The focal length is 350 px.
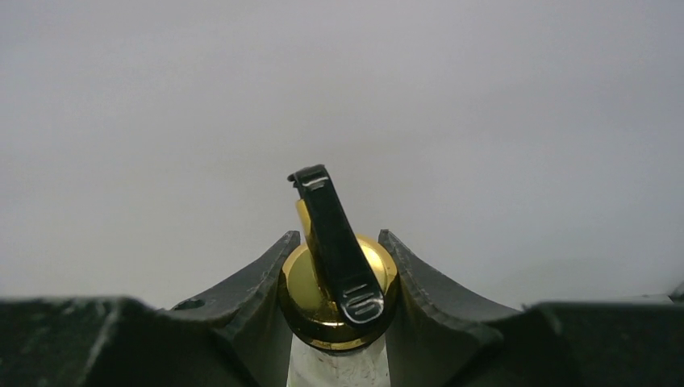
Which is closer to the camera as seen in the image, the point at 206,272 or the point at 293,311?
the point at 293,311

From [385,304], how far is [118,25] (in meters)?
0.358

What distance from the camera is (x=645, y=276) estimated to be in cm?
56.5

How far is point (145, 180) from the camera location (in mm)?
422

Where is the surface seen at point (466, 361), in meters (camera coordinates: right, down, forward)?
(0.019, 0.025, 0.053)

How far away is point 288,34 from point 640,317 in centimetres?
33.8

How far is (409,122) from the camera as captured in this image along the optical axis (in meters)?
0.377

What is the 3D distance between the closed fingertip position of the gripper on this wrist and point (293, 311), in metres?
0.054

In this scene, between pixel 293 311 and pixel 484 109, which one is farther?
pixel 484 109

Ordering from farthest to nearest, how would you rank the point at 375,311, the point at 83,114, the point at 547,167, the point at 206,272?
the point at 206,272, the point at 547,167, the point at 83,114, the point at 375,311

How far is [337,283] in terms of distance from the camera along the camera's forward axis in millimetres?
92

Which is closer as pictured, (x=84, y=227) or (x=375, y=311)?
(x=375, y=311)

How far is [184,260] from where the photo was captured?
0.520 metres

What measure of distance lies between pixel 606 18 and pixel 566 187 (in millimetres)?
202

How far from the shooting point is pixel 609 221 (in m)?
0.483

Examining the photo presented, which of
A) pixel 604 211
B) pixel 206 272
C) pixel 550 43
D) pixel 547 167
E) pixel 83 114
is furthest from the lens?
pixel 206 272

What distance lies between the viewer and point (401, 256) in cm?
10.9

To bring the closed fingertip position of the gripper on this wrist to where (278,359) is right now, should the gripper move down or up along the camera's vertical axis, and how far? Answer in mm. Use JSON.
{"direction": "down", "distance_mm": 27}

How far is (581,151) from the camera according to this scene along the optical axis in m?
0.406

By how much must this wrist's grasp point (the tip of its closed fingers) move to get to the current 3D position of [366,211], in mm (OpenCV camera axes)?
(33, 2, 313)

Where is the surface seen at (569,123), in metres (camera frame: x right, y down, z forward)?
(0.252, -0.080, 0.382)

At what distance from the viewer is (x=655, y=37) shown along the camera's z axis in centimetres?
32.5

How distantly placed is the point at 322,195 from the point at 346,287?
2.7cm

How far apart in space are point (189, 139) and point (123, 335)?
0.391 m

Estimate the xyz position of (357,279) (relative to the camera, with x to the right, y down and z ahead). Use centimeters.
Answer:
(0.4, 2.2, 9.2)

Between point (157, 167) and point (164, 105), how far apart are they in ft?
0.279

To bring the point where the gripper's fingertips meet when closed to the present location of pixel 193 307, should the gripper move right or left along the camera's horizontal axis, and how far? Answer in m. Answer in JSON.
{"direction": "left", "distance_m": 0.029}
